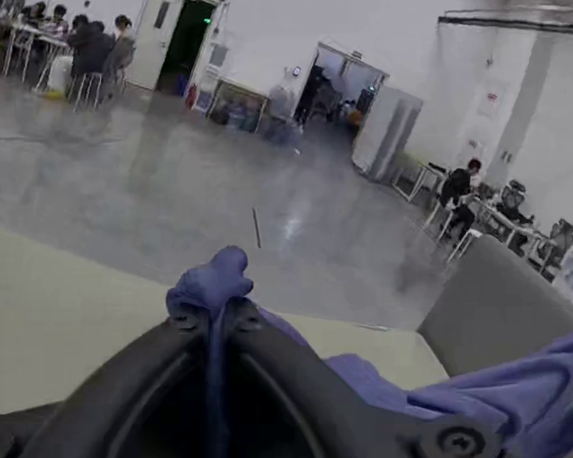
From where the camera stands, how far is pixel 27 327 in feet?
2.23

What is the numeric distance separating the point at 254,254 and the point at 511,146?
711.6cm

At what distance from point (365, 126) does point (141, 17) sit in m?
5.14

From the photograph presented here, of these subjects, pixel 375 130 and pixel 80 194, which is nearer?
pixel 80 194

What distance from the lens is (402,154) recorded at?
693.2 centimetres

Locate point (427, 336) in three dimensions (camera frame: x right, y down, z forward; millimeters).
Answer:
(610, 480, 1413)

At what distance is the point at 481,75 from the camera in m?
7.25

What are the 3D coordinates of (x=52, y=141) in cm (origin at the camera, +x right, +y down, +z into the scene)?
(-209.4, -72.1, 255.7)

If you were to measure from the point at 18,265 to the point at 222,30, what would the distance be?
6.33 metres

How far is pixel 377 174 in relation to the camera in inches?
268.93

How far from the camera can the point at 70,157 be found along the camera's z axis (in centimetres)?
247.2

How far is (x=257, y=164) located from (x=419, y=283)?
8.527ft

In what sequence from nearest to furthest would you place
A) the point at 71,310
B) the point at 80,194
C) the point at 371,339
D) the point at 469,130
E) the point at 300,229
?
the point at 71,310
the point at 371,339
the point at 80,194
the point at 300,229
the point at 469,130

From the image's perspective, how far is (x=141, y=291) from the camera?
1009 millimetres

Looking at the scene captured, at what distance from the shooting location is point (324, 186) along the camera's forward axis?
502.9 cm

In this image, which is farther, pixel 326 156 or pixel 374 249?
pixel 326 156

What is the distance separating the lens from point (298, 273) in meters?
2.59

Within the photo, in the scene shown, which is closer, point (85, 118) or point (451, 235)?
point (85, 118)

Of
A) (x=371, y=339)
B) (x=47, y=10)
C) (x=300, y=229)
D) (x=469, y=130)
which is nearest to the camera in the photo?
(x=371, y=339)

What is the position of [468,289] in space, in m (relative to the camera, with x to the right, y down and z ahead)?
(0.721, 0.265, 1.281)

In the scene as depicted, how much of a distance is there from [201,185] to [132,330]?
251.3cm

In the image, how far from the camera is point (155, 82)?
603.7cm

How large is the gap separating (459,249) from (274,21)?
5243 mm
